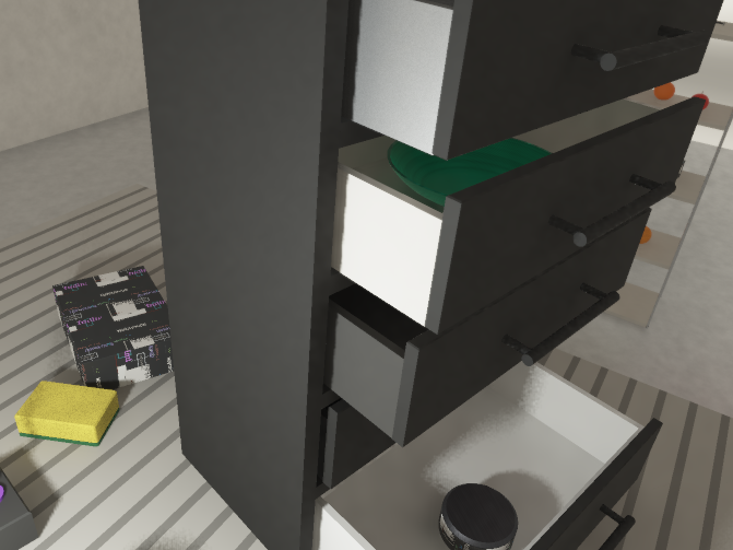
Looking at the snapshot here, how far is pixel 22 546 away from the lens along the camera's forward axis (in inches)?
27.25

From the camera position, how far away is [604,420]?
82.4 centimetres

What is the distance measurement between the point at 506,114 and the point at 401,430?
0.253 metres

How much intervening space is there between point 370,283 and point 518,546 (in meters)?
0.425

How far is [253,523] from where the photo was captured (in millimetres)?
724

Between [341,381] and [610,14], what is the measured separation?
347 mm

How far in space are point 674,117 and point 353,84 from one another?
1.080 ft

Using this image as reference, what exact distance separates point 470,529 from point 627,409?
0.390 m

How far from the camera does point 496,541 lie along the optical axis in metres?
0.693

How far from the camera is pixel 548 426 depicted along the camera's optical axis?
89.3cm

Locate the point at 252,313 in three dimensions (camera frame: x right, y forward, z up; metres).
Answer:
(-0.100, 0.564, -0.034)

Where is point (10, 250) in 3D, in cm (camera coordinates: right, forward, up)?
(-66.2, 117.9, 4.5)

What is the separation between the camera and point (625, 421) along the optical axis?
2.632 ft

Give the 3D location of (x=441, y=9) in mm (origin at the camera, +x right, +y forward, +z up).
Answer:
(41, 355, 146)

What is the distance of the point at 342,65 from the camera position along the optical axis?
0.406 m

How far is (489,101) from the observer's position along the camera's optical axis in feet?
1.279

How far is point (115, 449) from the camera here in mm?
817

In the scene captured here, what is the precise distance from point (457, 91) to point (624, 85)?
22.3cm
